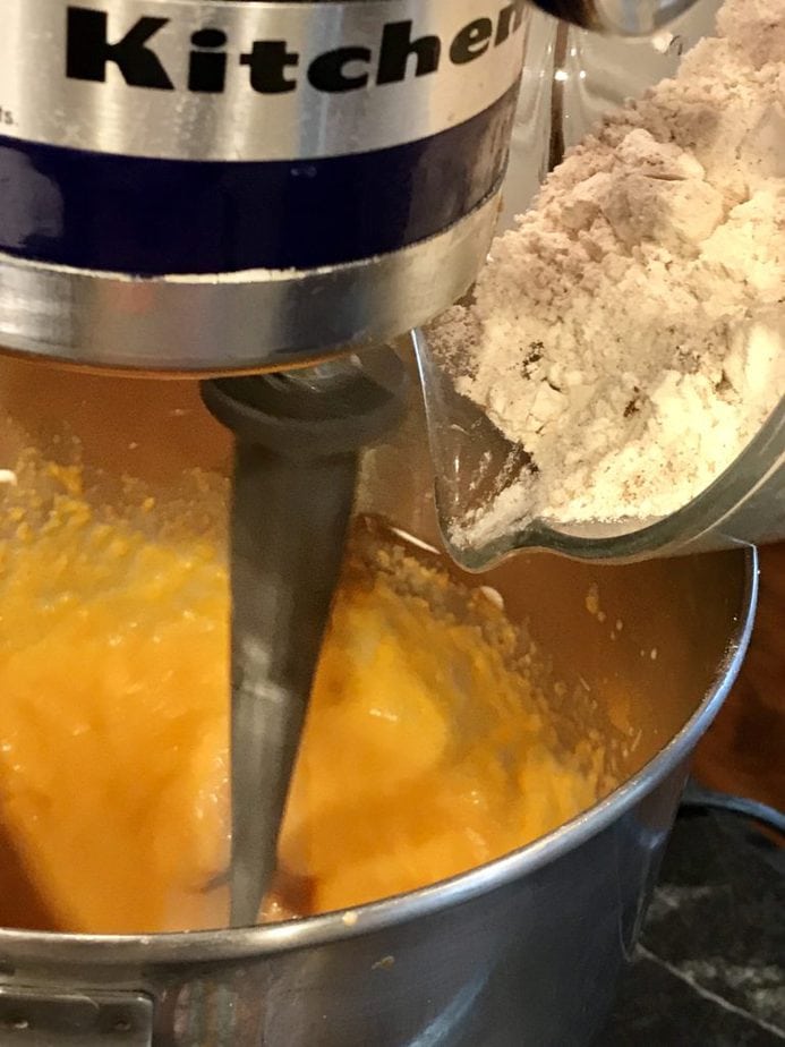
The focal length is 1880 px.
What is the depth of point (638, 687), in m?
0.601
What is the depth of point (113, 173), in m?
0.348
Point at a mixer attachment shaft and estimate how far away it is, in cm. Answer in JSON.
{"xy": [289, 568], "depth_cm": 47.4}
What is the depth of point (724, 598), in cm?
51.1
